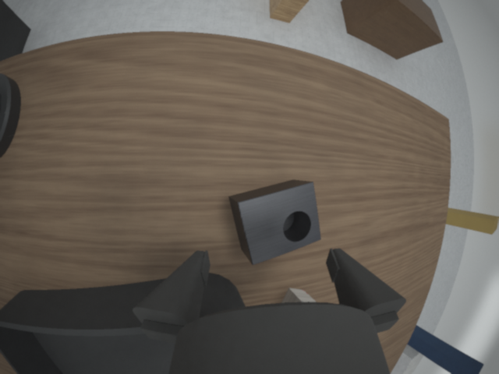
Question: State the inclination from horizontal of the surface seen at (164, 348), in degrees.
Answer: roughly 0 degrees

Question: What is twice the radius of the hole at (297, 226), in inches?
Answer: roughly 1 inch

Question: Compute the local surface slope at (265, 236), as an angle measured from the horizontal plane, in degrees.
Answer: roughly 0 degrees

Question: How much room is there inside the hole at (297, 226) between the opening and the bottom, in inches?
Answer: roughly 1 inch

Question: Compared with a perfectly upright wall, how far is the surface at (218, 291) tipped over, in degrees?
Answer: roughly 0 degrees

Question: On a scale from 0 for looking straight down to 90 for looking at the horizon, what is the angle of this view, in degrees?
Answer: roughly 17 degrees

